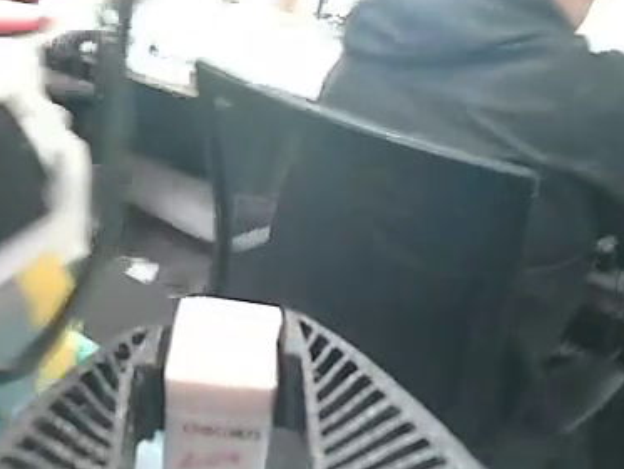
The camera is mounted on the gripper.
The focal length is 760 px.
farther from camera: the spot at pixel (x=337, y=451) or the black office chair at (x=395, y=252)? black office chair at (x=395, y=252)
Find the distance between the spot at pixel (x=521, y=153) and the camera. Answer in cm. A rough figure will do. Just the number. 77
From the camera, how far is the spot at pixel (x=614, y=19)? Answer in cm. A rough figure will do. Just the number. 218
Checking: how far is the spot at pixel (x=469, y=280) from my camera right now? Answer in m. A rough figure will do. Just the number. 0.74
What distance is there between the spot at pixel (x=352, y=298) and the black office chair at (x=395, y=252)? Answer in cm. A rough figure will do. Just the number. 9
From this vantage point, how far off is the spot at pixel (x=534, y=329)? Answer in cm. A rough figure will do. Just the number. 82
